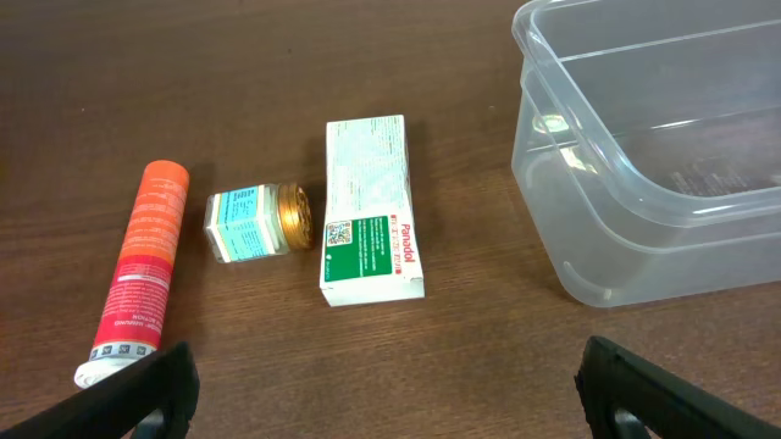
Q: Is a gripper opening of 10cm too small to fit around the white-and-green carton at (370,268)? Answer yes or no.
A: no
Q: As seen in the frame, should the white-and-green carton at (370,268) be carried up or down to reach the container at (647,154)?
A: up
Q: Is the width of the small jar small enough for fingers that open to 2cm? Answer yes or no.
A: no
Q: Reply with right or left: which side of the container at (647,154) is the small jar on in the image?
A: left
